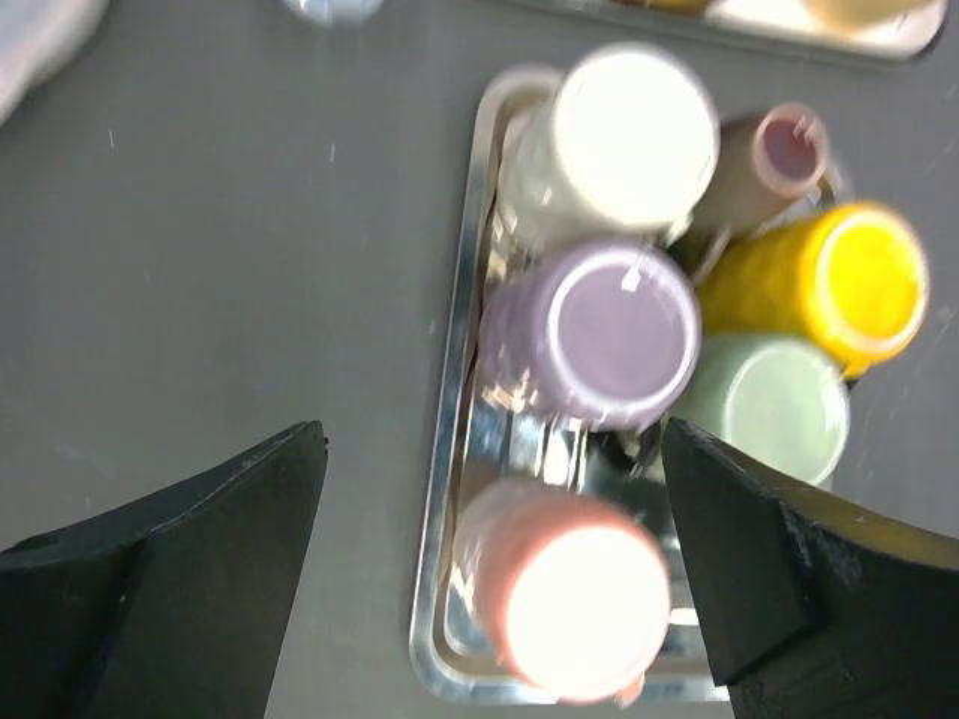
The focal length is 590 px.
How would the fingertips need to move, in inches along the camera axes x right, y down, z forward, to reach the yellow mug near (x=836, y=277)? Give x, y, z. (6.8, -2.4, 5.4)
